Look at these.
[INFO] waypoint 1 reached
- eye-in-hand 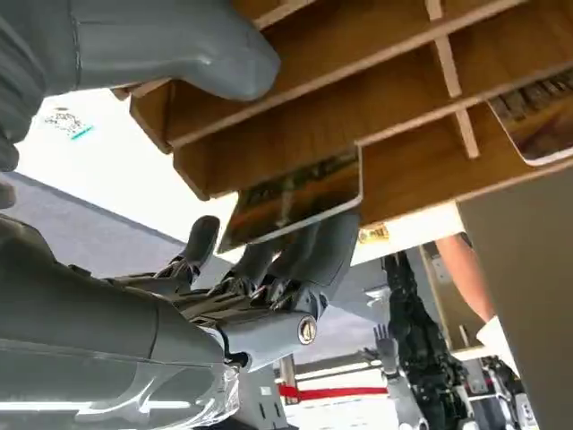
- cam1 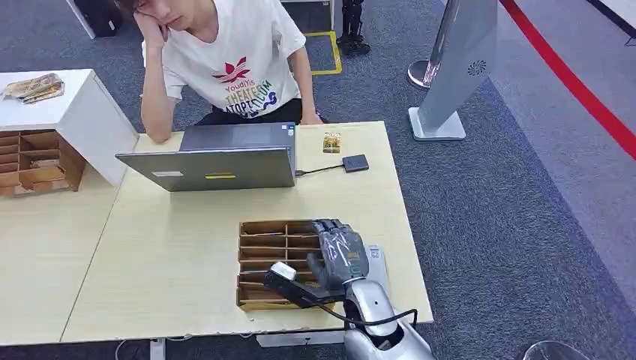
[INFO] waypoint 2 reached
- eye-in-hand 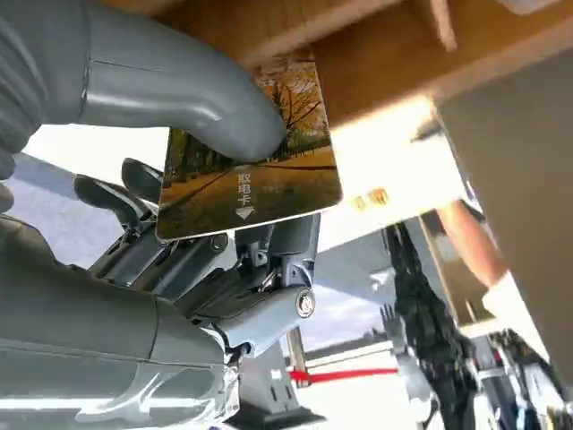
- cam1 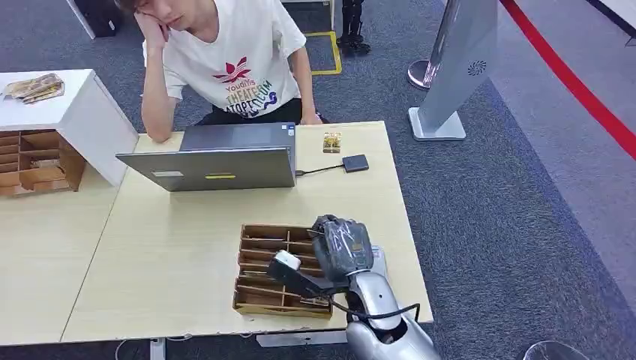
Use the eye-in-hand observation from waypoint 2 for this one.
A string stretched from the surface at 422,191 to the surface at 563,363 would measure 0.354 m.
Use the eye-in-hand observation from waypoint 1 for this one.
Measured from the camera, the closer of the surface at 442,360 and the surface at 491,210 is the surface at 491,210.
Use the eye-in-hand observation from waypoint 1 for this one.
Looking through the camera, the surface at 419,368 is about 1.843 m away.
